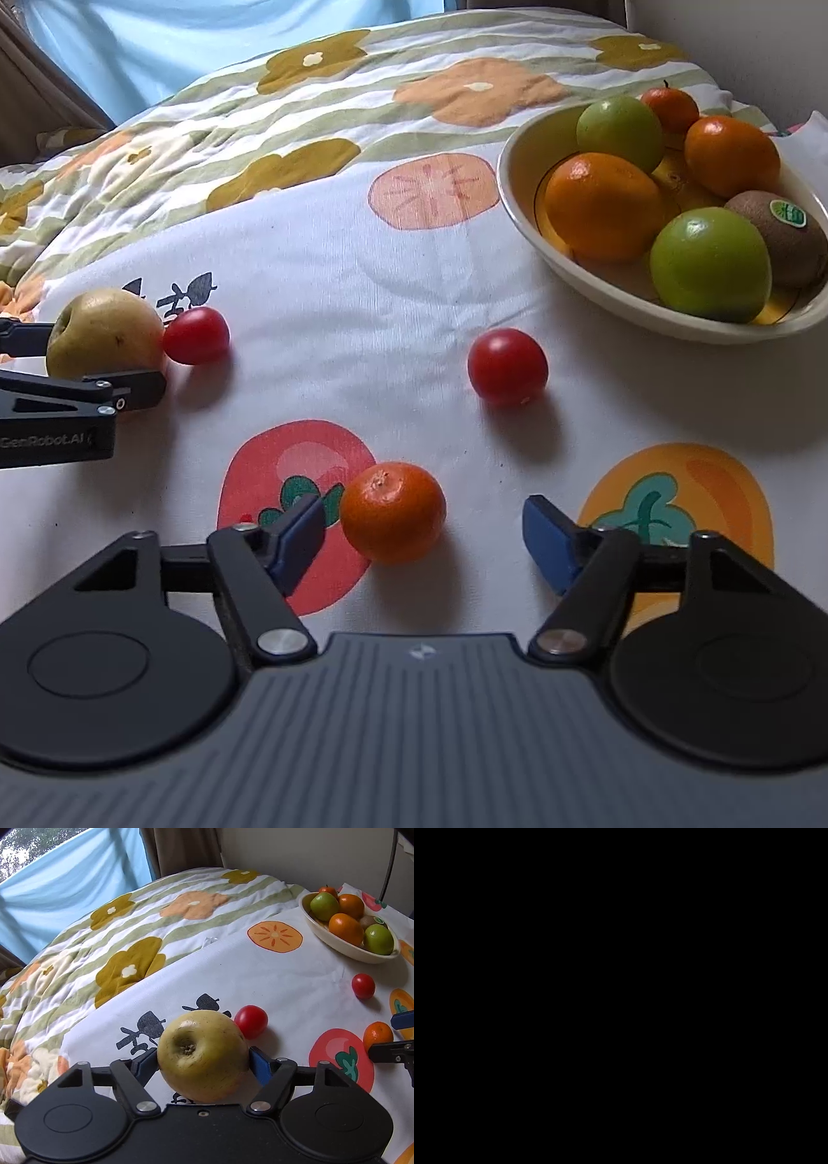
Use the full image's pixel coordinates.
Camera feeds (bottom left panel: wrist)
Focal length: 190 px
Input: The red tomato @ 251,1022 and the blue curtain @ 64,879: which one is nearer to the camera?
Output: red tomato
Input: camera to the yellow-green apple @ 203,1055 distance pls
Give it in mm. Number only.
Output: 113
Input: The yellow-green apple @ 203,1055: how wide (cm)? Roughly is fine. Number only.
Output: 6
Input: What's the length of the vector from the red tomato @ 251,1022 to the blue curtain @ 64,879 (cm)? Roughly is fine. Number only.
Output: 147
